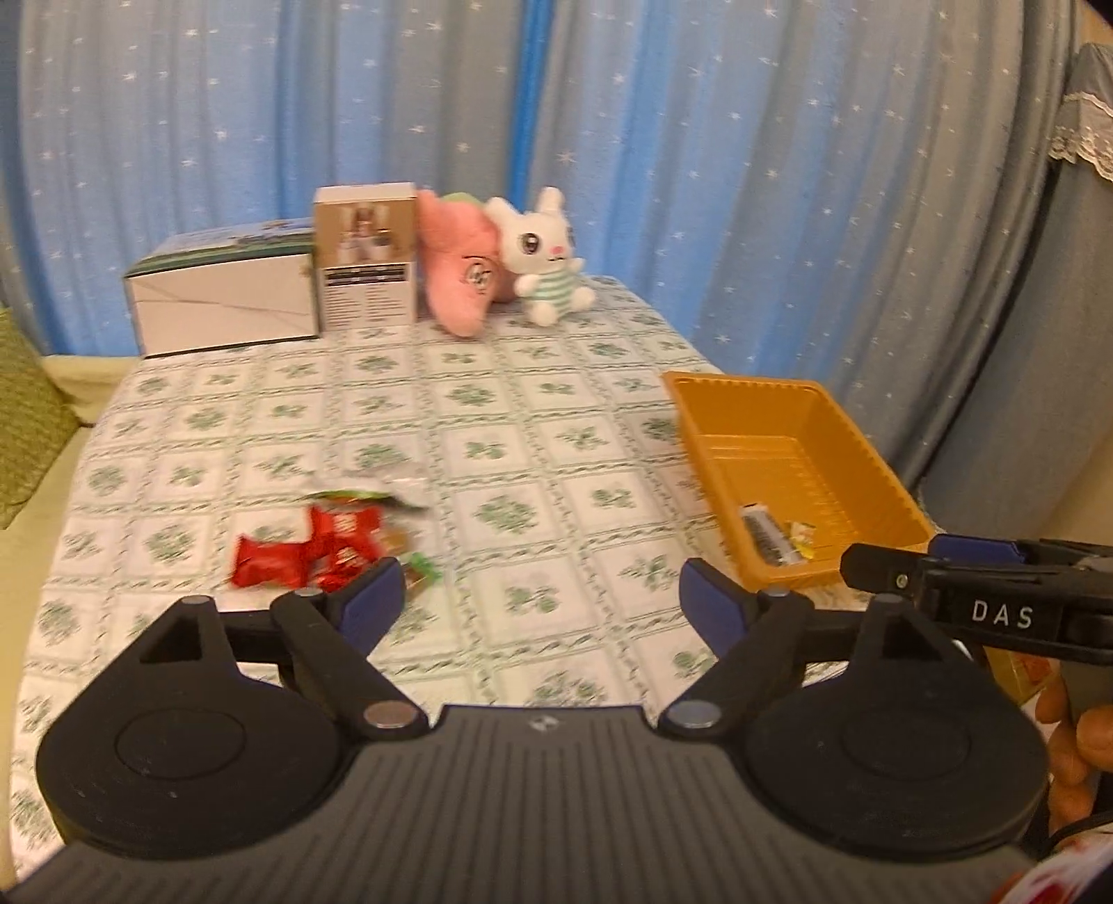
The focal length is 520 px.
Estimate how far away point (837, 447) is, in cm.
50.8
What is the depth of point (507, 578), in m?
0.390
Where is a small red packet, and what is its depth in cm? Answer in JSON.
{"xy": [279, 563], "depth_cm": 33.8}
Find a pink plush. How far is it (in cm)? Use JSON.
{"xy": [458, 236], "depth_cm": 66.3}
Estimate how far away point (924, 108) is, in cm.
71.2
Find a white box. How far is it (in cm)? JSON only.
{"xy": [365, 224], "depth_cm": 59.1}
